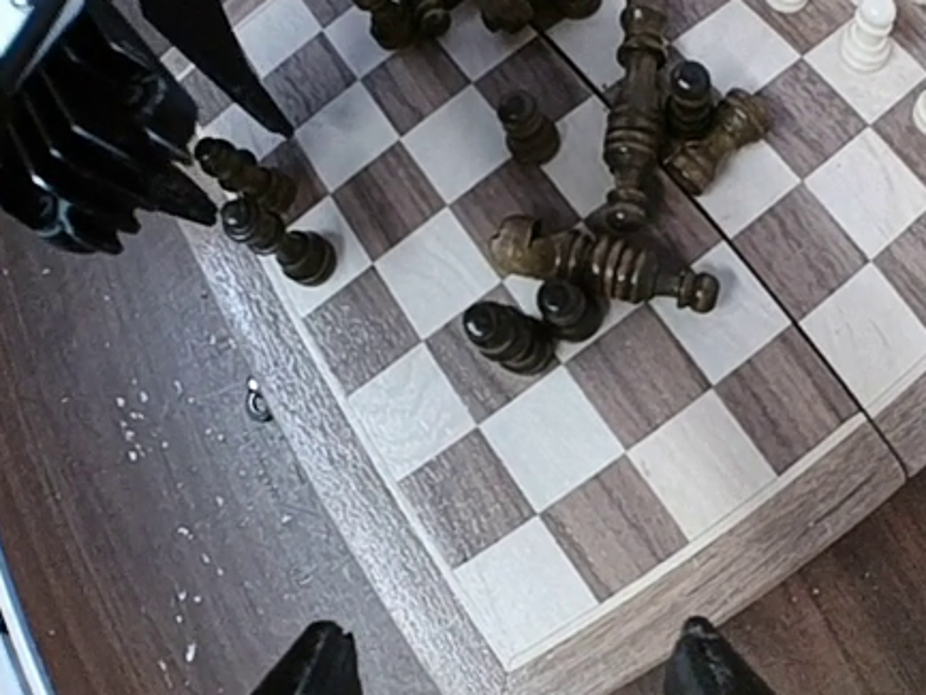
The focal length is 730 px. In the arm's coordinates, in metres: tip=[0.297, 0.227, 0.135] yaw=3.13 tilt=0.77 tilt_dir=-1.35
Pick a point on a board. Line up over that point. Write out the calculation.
Board: pixel (539, 527)
Where the gripper would land: (589, 581)
Gap right in the image ≈ -0.013 m
Gap up in the image ≈ 0.016 m
Image right, in the arm's axes = (cos(yaw), sin(yaw)) = (cos(3.13), sin(3.13)) = (-1.000, 0.012)
Image up, in the arm's axes = (-sin(yaw), cos(yaw)) = (-0.012, -1.000)
Move = gap right × image right + gap up × image up = -0.013 × (-1.000, 0.012) + 0.016 × (-0.012, -1.000) = (0.013, -0.016) m
Target = tip + move = (0.297, 0.227) + (0.013, -0.016) = (0.310, 0.211) m
Distance to move = √(0.013² + (-0.016)²) = 0.021 m
Lined up to begin with (within 0.02 m)? 0.021 ≥ 0.02, so no
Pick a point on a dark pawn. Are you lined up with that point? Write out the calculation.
Dark pawn: pixel (516, 341)
Where the gripper would land: (589, 581)
Gap right in the image ≈ -0.014 m
Gap up in the image ≈ 0.064 m
Image right, in the arm's axes = (cos(yaw), sin(yaw)) = (cos(3.13), sin(3.13)) = (-1.000, 0.012)
Image up, in the arm's axes = (-sin(yaw), cos(yaw)) = (-0.012, -1.000)
Move = gap right × image right + gap up × image up = -0.014 × (-1.000, 0.012) + 0.064 × (-0.012, -1.000) = (0.013, -0.064) m
Target = tip + move = (0.297, 0.227) + (0.013, -0.064) = (0.310, 0.163) m
Distance to move = √(0.013² + (-0.064)²) = 0.065 m
Lined up (within 0.02 m)? 0.065 ≥ 0.02, so no
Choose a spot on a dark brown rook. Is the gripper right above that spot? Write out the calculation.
Dark brown rook: pixel (738, 120)
Where the gripper would land: (589, 581)
Gap right in the image ≈ 0.052 m
Gap up in the image ≈ 0.122 m
Image right, in the arm's axes = (cos(yaw), sin(yaw)) = (cos(3.13), sin(3.13)) = (-1.000, 0.012)
Image up, in the arm's axes = (-sin(yaw), cos(yaw)) = (-0.012, -1.000)
Move = gap right × image right + gap up × image up = 0.052 × (-1.000, 0.012) + 0.122 × (-0.012, -1.000) = (-0.053, -0.121) m
Target = tip + move = (0.297, 0.227) + (-0.053, -0.121) = (0.244, 0.106) m
Distance to move = √((-0.053)² + (-0.121)²) = 0.132 m
Lined up (within 0.02 m)? 0.132 ≥ 0.02, so no
